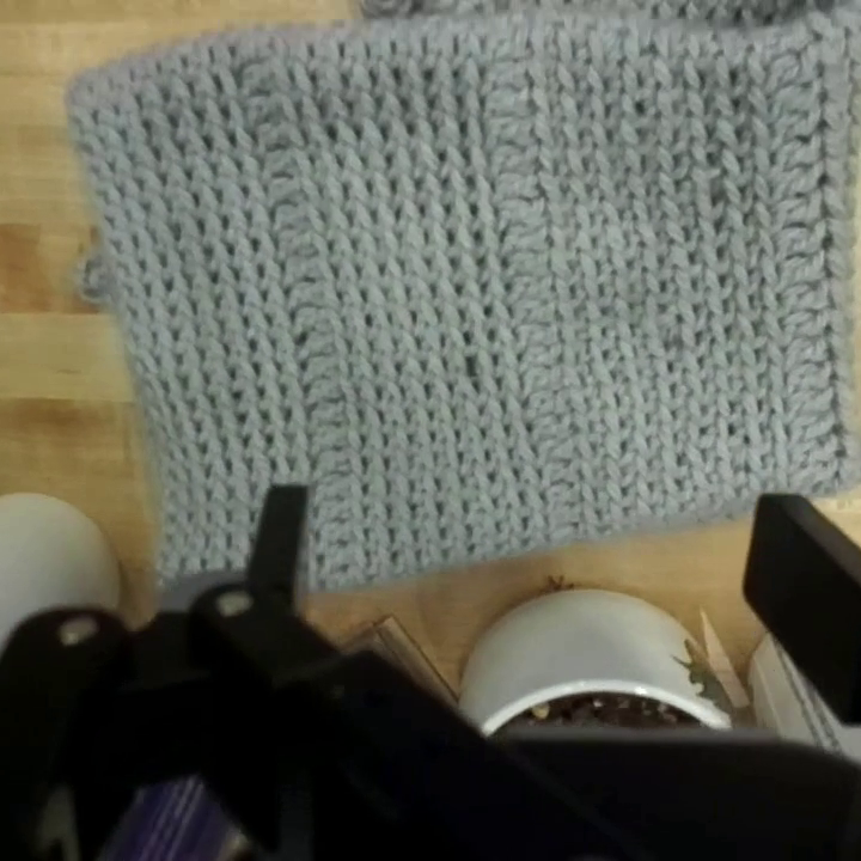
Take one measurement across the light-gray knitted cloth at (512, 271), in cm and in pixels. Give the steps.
Physical size ≈ 18.7 cm
Opposite edges: (126, 337), (850, 215)
Size in the image = √((850 - 126)² + (337 - 215)²) = 734 px
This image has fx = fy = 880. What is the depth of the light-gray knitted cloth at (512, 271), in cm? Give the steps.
Distance = focal length · physical size / size in the image = 880 · 18.7 / 734 = 22.4 cm
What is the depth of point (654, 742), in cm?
9.4
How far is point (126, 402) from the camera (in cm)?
27.0
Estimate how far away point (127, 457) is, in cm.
27.6
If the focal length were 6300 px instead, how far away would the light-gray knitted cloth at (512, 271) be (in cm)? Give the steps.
Distance = focal length · physical size / size in the image = 6300 · 18.7 / 734 = 160.5 cm
